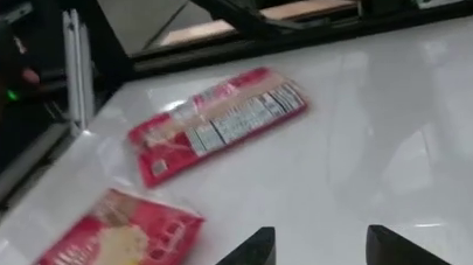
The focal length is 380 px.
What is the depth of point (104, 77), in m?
0.50
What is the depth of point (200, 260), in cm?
24.6
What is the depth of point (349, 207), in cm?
24.8
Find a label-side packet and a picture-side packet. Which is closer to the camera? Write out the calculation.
Label-side packet: at (218, 121), depth ≈ 34.3 cm
Picture-side packet: at (99, 260), depth ≈ 24.5 cm
Depths: 24.5 < 34.3
Closer: picture-side packet
